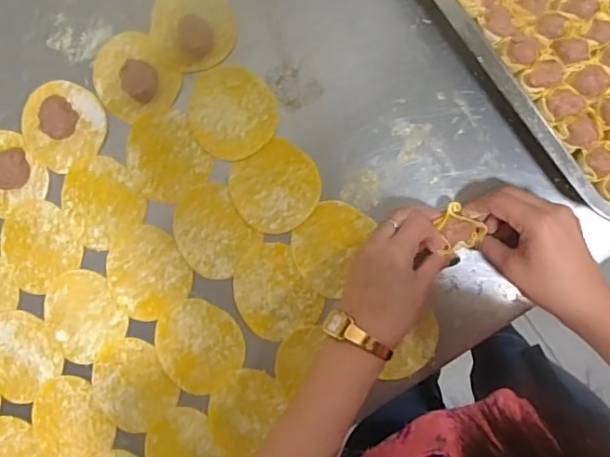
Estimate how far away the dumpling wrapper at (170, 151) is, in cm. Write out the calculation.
Opposite edges: (141, 116), (189, 191)
Actual size ≈ 8.4 cm
Apparent size = √((189 - 141)² + (191 - 116)²) = 89 px
Focal length ≈ 540 px
Depth = focal length × actual size / apparent size = 540 × 8.4 / 89 = 51.0 cm
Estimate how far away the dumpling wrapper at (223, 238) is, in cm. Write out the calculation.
Opposite edges: (179, 200), (233, 275)
Actual size ≈ 8.6 cm
Apparent size = √((233 - 179)² + (275 - 200)²) = 92 px
Depth = focal length × actual size / apparent size = 540 × 8.6 / 92 = 50.5 cm
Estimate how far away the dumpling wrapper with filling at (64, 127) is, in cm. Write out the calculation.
Opposite edges: (63, 80), (63, 174)
Actual size ≈ 9.0 cm
Apparent size = 174 - 80 = 94 px
Depth = focal length × actual size / apparent size = 540 × 9.0 / 94 = 51.7 cm
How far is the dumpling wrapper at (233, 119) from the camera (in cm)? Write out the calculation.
Opposite edges: (233, 65), (233, 161)
Actual size ≈ 9.0 cm
Apparent size = 161 - 65 = 96 px
Depth = focal length × actual size / apparent size = 540 × 9.0 / 96 = 50.6 cm
